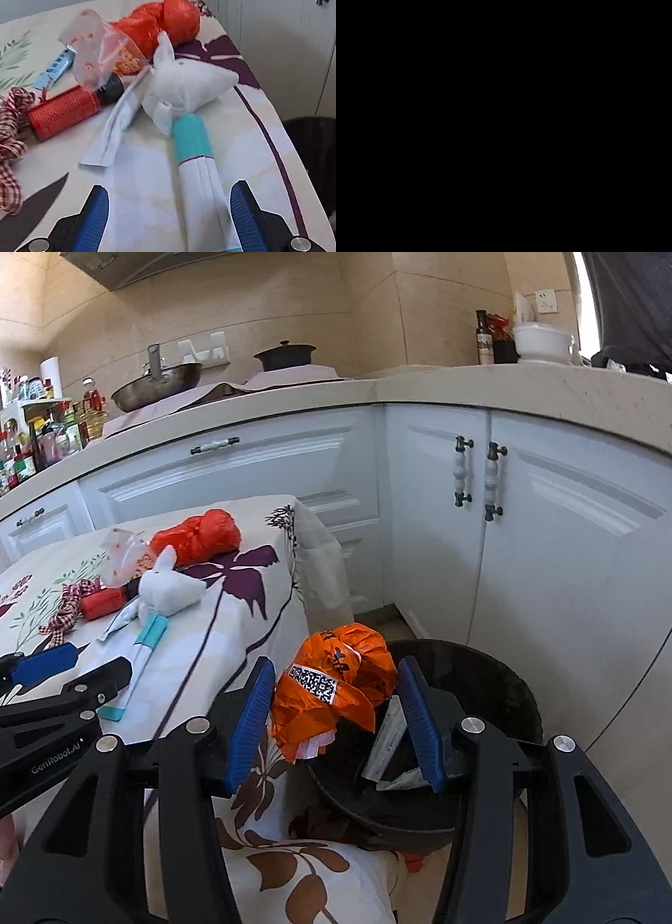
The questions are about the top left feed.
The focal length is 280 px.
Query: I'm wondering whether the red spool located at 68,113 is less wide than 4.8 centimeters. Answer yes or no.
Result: Yes.
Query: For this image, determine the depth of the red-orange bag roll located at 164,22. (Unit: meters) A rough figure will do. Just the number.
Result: 0.23
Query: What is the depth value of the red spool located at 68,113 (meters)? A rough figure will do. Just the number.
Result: 0.17
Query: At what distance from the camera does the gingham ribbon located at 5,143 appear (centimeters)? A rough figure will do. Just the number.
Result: 15
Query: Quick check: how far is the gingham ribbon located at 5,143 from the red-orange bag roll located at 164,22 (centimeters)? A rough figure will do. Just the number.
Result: 16
